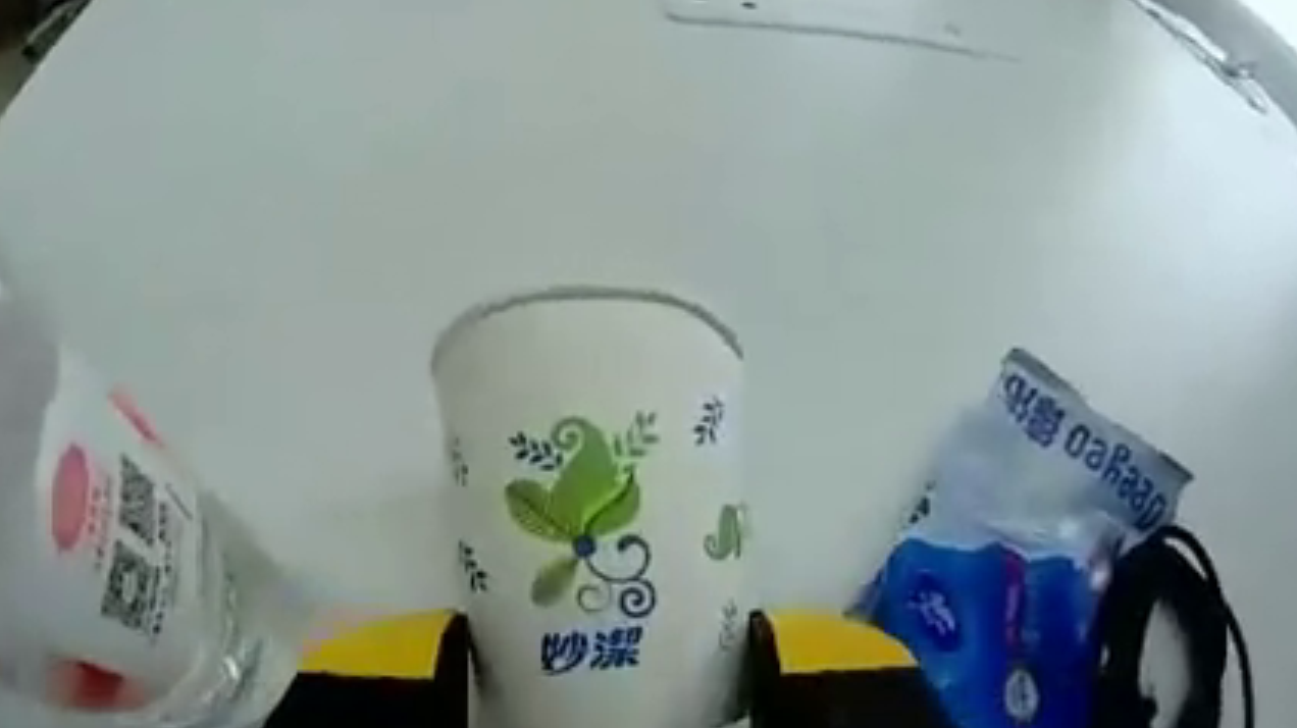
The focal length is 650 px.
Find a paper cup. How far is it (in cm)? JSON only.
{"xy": [585, 399], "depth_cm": 10.5}
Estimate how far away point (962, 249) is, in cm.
26.3
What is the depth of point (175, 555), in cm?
8.1
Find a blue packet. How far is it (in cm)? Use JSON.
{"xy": [1041, 490], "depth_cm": 17.5}
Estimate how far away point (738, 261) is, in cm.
23.9
